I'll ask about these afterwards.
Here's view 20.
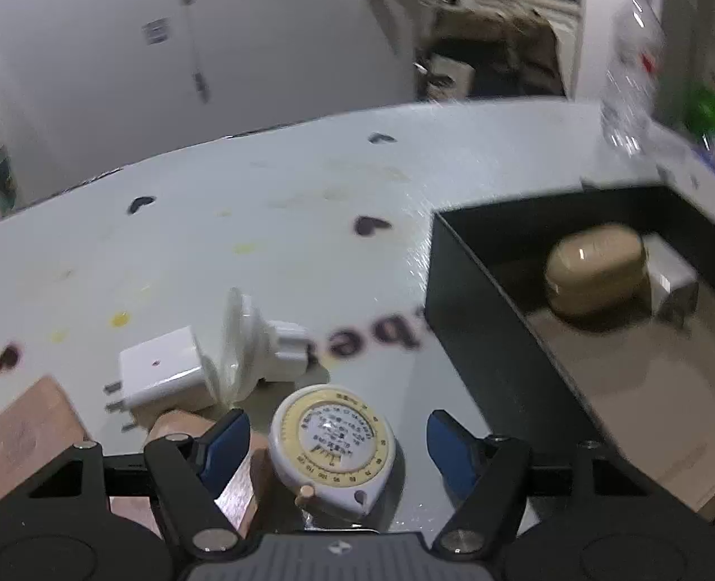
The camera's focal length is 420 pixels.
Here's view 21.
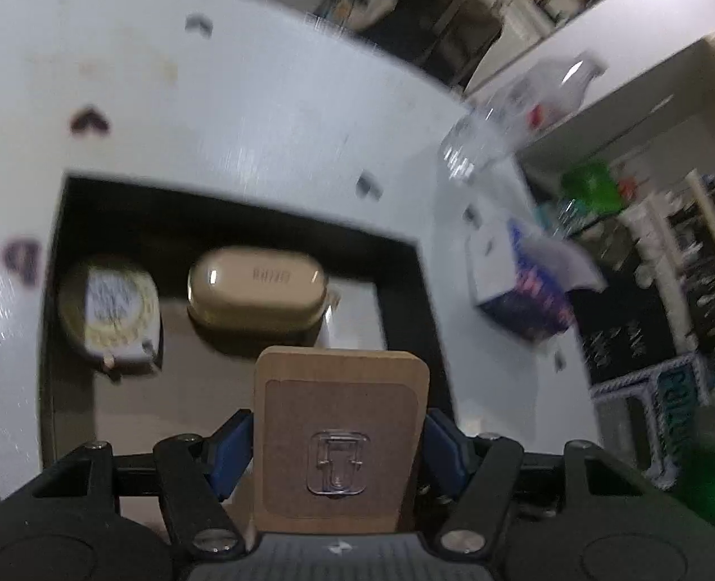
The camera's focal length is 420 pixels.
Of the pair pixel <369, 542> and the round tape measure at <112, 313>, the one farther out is the round tape measure at <112, 313>.
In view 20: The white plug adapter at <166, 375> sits 7 inches from the camera.
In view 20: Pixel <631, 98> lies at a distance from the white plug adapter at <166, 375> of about 22 inches.
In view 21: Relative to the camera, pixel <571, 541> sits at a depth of 2 inches.
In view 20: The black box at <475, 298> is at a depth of 7 inches.
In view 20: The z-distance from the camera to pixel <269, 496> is 6 inches.
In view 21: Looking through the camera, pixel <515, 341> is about 16 inches away.
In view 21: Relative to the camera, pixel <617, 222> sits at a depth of 54 inches.
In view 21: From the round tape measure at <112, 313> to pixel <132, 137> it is 5 inches.
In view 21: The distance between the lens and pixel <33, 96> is 7 inches.
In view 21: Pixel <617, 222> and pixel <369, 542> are 66 inches apart.
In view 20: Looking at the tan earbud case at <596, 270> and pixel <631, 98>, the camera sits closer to the tan earbud case at <596, 270>.
